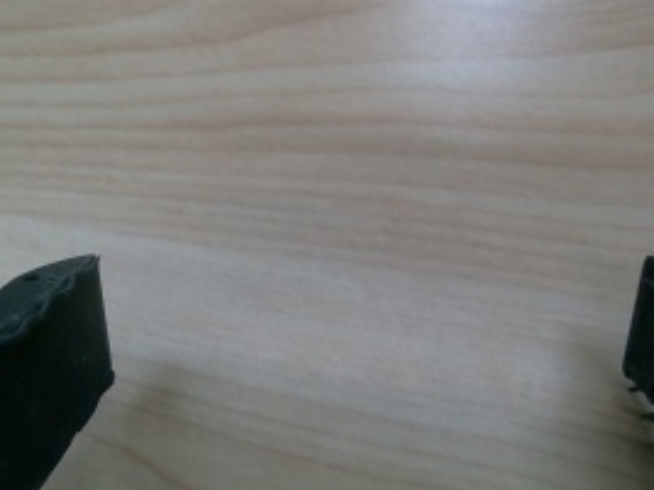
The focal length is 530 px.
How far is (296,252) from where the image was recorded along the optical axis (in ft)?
0.378

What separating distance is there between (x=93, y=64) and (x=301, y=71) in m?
0.059

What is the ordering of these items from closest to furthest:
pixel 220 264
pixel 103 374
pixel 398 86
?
pixel 103 374 < pixel 220 264 < pixel 398 86

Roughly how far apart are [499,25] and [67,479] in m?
0.149

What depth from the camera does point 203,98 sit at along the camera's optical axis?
0.138m

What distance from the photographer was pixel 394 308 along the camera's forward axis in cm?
10.8

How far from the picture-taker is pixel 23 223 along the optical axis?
122 millimetres

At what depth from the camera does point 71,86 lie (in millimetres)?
143

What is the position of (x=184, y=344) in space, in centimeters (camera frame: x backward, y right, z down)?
(-10.6, -2.9, 2.0)

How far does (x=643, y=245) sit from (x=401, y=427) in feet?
0.213

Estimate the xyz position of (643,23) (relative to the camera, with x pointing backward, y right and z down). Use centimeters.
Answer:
(-14.4, 8.7, -6.1)

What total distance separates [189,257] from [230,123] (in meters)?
0.039

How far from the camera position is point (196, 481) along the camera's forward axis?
0.309 feet

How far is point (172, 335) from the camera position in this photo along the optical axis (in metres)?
0.107

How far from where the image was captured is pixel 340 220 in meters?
0.119

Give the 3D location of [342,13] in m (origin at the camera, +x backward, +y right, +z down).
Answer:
(-0.152, 0.005, -0.067)

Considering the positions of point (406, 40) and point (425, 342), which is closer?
point (425, 342)

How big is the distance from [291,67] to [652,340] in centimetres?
10.6

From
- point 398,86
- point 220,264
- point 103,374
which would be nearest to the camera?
point 103,374

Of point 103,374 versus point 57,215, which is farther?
point 57,215

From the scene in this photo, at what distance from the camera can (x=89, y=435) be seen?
9.8 cm

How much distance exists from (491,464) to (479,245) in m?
0.044
